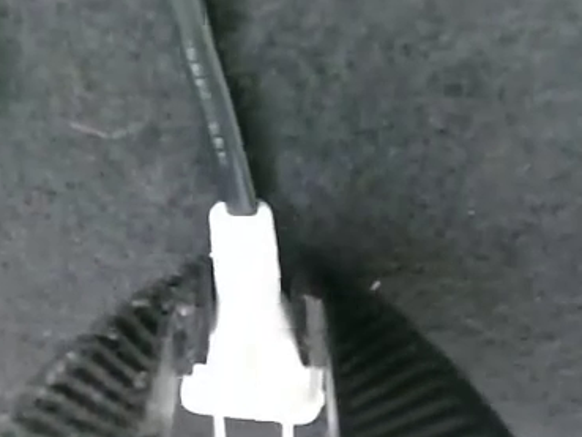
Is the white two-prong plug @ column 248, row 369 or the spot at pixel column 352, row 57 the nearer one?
spot at pixel column 352, row 57
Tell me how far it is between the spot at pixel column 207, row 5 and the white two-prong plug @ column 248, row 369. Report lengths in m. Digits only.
0.057
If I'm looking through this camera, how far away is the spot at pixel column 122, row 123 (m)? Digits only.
0.102
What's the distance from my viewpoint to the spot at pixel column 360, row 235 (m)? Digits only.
0.110
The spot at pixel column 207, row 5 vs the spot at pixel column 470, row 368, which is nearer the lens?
spot at pixel column 207, row 5
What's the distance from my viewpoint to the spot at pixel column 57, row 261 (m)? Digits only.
0.120
